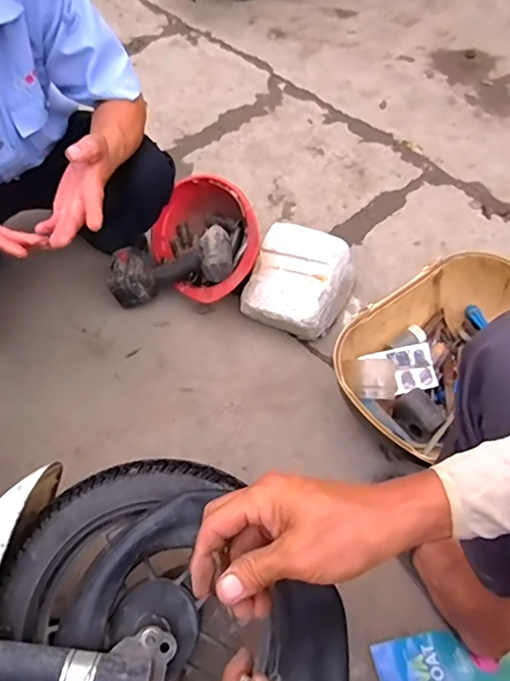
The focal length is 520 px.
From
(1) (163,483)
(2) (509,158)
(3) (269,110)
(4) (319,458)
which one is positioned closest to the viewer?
(1) (163,483)

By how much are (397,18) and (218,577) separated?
1.784m

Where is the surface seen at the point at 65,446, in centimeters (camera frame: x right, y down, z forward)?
(-32.6, 18.2, 88.8)

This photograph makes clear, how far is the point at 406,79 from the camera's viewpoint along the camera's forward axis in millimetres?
1473

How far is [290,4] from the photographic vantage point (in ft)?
5.530

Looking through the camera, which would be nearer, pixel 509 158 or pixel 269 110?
pixel 509 158

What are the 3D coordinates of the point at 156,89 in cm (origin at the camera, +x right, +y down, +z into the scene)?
(-28.2, -71.6, 147.2)

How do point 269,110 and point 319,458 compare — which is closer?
point 319,458

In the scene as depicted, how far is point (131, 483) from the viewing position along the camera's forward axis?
582 millimetres

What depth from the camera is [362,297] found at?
3.541 feet

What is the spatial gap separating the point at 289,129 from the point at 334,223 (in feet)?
1.150

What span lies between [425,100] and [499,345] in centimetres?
122.6

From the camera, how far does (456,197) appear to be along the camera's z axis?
1.219 metres

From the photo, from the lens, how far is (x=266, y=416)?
2.966 feet

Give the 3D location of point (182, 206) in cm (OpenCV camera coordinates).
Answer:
(-15.1, -28.0, 107.4)

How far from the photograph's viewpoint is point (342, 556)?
1.051 ft

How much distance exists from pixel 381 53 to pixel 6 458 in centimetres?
147.5

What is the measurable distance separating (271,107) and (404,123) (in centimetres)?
36.4

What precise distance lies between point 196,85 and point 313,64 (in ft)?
1.147

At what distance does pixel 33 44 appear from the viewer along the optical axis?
0.700 metres

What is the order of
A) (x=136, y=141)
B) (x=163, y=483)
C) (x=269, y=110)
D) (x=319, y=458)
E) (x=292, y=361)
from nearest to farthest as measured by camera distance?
(x=163, y=483)
(x=136, y=141)
(x=319, y=458)
(x=292, y=361)
(x=269, y=110)

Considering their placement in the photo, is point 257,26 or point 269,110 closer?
point 269,110

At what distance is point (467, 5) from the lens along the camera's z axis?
1.626m
